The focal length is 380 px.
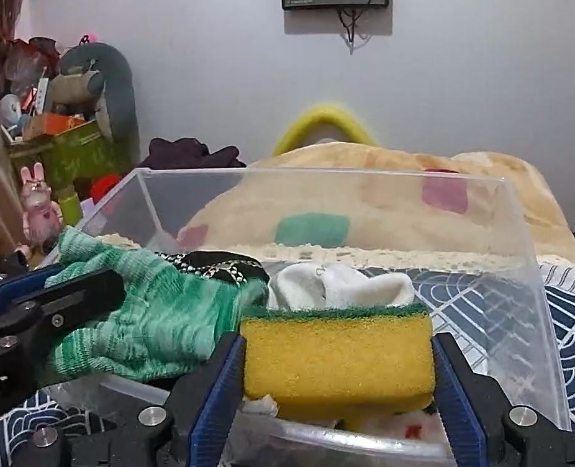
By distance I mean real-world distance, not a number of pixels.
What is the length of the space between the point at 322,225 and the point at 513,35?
140.6 centimetres

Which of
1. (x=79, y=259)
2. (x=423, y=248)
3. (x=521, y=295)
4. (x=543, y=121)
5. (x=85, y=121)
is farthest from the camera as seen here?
(x=85, y=121)

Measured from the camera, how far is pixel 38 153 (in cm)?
135.6

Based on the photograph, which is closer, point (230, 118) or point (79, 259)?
point (79, 259)

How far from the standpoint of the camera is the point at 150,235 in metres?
0.28

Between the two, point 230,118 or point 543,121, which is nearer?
point 543,121

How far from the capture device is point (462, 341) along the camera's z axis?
192 millimetres

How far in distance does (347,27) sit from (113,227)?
1353 millimetres

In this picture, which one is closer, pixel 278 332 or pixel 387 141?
pixel 278 332

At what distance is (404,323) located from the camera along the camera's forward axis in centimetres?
11.3

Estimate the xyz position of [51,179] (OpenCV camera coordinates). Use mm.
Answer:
(-1002, -235, 1396)

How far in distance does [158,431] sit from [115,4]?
1.95 metres

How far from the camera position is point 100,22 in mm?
1506

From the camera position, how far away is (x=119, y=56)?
59.22 inches

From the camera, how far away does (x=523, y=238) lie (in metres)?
0.15

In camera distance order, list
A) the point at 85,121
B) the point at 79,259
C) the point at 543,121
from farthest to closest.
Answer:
1. the point at 85,121
2. the point at 543,121
3. the point at 79,259

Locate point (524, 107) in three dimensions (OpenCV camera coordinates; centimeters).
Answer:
(91.0, -51.3, 124.2)

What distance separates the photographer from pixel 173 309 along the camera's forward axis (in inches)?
6.12

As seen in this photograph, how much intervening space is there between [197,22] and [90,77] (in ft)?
1.74

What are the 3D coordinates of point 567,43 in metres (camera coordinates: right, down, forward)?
(1.043, -0.759, 1.055)

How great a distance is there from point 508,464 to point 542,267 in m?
0.21

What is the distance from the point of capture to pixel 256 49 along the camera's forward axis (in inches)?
56.43

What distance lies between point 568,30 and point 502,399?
1.61 metres
